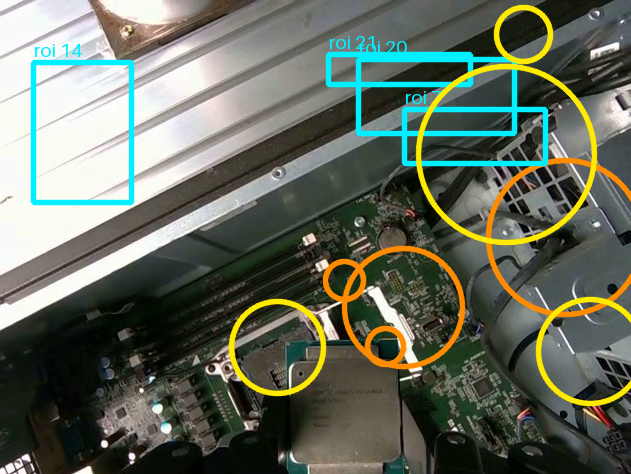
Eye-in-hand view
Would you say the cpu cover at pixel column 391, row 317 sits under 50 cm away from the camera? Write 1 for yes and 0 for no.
1
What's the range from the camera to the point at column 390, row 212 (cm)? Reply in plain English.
29 cm.
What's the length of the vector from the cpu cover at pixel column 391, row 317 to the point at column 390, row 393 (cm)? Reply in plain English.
Straight line: 14 cm.
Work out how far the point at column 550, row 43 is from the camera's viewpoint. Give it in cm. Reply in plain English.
The point at column 550, row 43 sits about 15 cm away.
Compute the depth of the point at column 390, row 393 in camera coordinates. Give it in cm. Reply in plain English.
It's 15 cm away.
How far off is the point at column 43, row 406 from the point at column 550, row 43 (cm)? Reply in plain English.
Somewhere around 35 cm.
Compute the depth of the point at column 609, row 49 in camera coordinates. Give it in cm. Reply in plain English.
I'd say 20 cm.
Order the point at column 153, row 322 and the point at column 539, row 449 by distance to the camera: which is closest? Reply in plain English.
The point at column 539, row 449 is closer.
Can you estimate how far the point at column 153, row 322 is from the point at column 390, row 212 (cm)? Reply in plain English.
I get 19 cm.
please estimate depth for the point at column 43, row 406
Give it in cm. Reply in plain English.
Maybe 26 cm.
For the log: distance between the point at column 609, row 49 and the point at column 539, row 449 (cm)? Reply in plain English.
21 cm or so.
